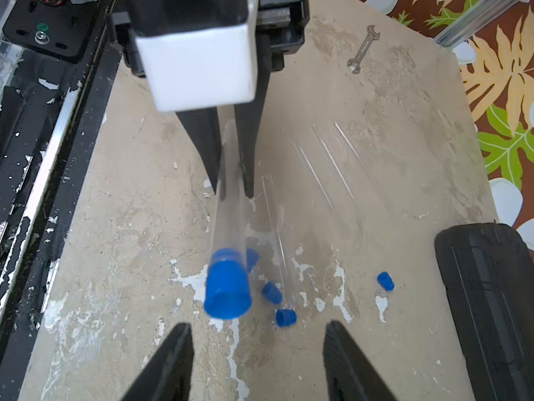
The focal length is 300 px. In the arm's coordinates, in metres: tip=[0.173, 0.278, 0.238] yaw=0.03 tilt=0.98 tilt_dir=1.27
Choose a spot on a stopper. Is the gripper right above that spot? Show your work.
Stopper: at (227, 290)
Going straight down, the gripper lands at: (155, 326)
Error right in the image ≈ -0.012 m, after correcting for the viewing angle (in raw pixels, the point is right of the landing spot)
Error up in the image ≈ 0.013 m
Image right, in the arm's axes = (cos(yaw), sin(yaw)) = (cos(0.03), sin(0.03)) = (1.000, 0.030)
Image up, in the arm's axes = (-sin(yaw), cos(yaw)) = (-0.030, 1.000)
Move = error right × image right + error up × image up = -0.012 × (1.000, 0.030) + 0.013 × (-0.030, 1.000) = (-0.012, 0.013) m
Goal = tip + move = (0.173, 0.278) + (-0.012, 0.013) = (0.161, 0.291) m
Length of the move = √((-0.012)² + 0.013²) = 0.018 m
Lined up (within 0.02 m)? 0.018 < 0.02, so yes
